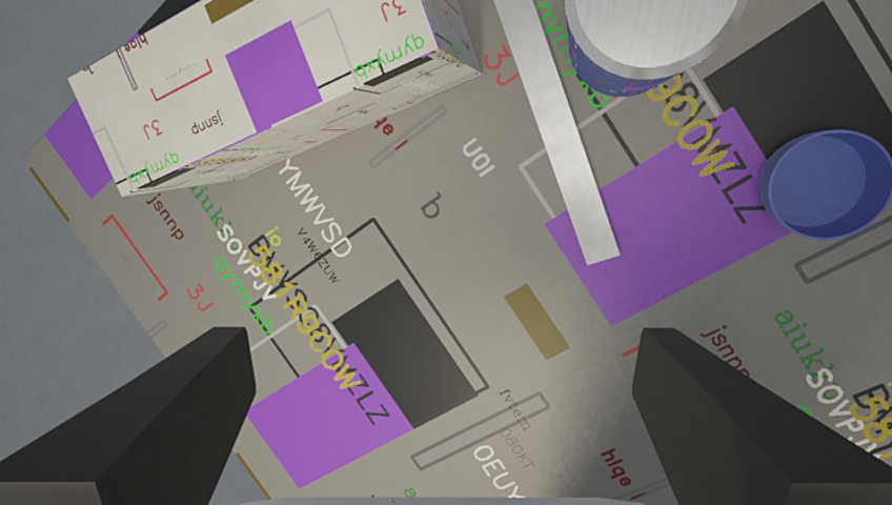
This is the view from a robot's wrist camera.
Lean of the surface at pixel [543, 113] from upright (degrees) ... 90
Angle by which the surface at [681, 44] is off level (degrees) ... 0
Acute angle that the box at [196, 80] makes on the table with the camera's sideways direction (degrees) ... 21
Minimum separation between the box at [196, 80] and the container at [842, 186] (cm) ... 17.4
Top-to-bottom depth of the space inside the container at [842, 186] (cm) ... 2.2
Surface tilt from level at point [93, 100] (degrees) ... 0
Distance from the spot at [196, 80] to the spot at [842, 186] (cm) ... 35.6
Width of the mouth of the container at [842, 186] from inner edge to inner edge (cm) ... 5.6
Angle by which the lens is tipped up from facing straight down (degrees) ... 19
